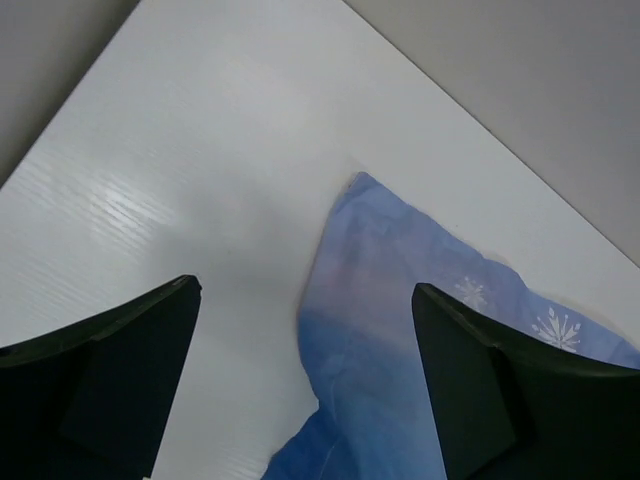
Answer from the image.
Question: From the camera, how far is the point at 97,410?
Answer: 0.084 m

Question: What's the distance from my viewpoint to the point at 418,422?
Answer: 0.311 m

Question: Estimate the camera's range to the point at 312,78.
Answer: 0.345 m

